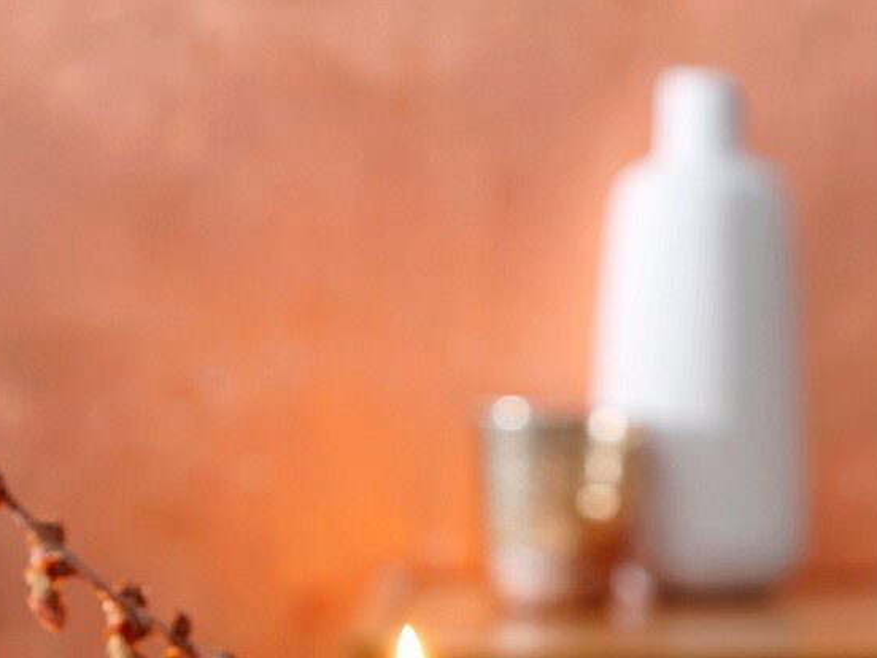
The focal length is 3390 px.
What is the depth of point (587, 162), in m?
1.753
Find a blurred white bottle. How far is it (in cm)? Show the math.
Position in the image: (704, 340)
Edges: (683, 69), (725, 588)
Span in the image = √((725 − 683)² + (588 − 69)²) = 521 px
True span ≈ 24.8 cm
Distance = focal length × true span / span in the image = 3390 × 24.8 / 521 = 161.4 cm
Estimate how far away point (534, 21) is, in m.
1.749
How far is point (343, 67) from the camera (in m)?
1.759
